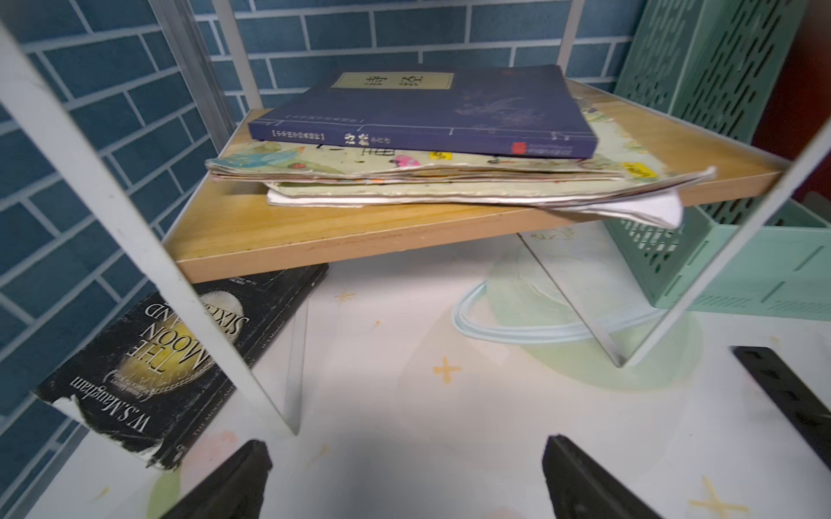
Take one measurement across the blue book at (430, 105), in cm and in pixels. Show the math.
Actual size ~ 17.2 cm
Edge pixels: (295, 99), (580, 112)
Size in pixels = sqrt((580 - 295)**2 + (112 - 99)**2) = 285 px
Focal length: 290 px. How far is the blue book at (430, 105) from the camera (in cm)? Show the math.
Distance from the camera = focal length * actual size / size in pixels = 290 * 17.2 / 285 = 17.5 cm
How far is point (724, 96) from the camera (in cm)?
32.7
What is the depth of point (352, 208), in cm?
13.3
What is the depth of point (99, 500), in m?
0.200
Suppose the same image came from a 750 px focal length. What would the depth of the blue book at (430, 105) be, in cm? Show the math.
Distance from the camera = focal length * actual size / size in pixels = 750 * 17.2 / 285 = 45.3 cm
